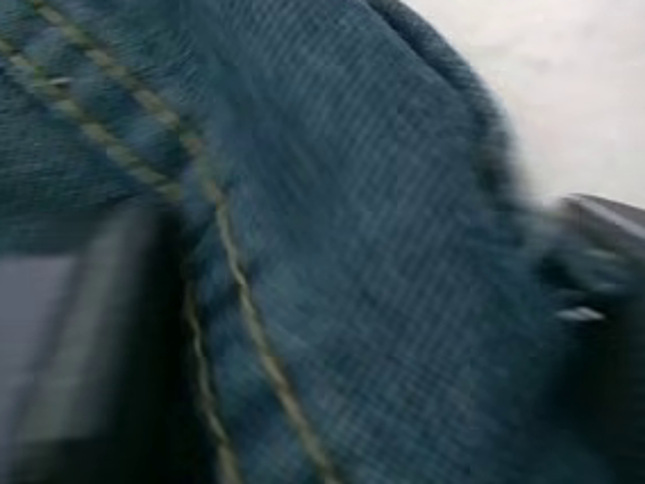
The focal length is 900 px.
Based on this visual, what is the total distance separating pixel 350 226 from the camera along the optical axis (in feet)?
0.270

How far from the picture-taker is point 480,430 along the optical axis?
0.074 m

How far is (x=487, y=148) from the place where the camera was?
3.55 inches

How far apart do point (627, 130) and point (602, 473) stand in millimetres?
42

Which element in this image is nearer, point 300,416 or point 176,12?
point 300,416

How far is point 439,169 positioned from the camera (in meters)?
0.083

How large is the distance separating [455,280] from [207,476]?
0.027 meters

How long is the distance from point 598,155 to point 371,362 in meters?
0.040

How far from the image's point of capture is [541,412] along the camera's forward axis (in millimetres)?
76

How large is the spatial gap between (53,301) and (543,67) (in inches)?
2.47

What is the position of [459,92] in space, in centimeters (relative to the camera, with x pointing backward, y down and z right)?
(-9.4, -1.6, 1.4)

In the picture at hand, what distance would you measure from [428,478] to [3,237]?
0.052m

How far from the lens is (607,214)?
81mm

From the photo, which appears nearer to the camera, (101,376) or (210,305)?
(101,376)

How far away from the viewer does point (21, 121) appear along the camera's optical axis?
97mm

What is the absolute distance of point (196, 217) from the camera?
0.297 feet

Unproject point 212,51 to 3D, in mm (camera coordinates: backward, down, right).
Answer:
(-96, -21, -12)

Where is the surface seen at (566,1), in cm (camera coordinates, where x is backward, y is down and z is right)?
(-10.5, -2.9, 2.9)

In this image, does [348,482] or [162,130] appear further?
[162,130]

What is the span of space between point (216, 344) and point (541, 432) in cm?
2.9

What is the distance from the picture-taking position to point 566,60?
103 mm
